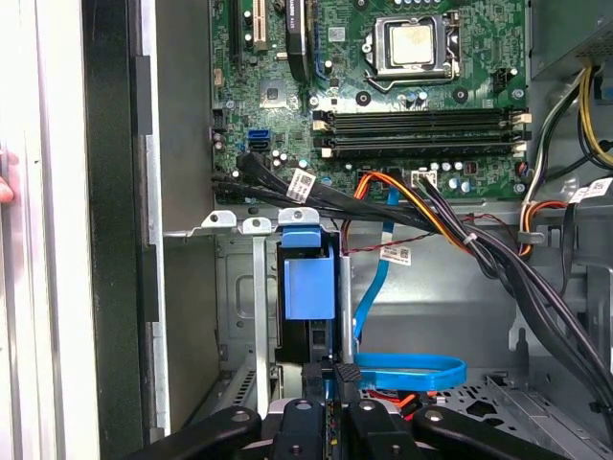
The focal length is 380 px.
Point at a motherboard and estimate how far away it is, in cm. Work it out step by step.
Position in the image: (341, 90)
Edge pixels: (214, 99), (526, 99)
Apparent size = 526 − 214 = 312 px
Real size ≈ 24.4 cm
Distance = focal length × real size ÷ apparent size = 380 × 24.4 ÷ 312 = 29.7 cm
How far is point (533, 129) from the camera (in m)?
0.298
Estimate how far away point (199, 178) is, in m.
0.264
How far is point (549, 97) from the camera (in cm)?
29.9
